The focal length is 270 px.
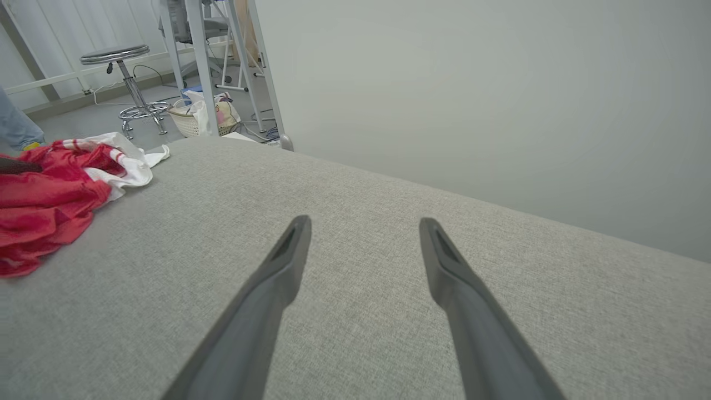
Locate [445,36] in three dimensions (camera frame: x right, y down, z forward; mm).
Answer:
(137, -247, 411)

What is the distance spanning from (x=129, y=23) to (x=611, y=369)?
3.469 metres

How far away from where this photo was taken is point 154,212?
30.7 centimetres

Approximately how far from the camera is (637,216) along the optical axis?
0.387 m

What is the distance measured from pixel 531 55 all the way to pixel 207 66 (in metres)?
1.107

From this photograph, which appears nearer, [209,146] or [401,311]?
[401,311]

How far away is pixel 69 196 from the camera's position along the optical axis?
0.286m

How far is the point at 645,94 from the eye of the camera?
0.315 metres

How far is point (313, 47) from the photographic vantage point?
0.565m

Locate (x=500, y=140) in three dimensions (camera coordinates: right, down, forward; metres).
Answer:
(0.239, -0.095, 0.447)

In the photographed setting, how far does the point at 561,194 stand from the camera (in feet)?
1.422

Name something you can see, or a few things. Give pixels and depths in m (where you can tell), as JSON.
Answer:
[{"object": "garment", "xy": [44, 194]}, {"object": "stool", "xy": [120, 55], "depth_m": 1.343}, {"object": "basket", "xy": [191, 122], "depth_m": 1.345}]

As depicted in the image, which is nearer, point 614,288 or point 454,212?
point 614,288

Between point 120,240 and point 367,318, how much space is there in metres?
0.265

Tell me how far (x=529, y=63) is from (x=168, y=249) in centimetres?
49.1

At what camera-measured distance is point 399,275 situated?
21.4cm

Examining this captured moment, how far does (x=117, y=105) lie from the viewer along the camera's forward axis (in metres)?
2.157

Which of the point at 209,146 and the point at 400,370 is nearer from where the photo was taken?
the point at 400,370
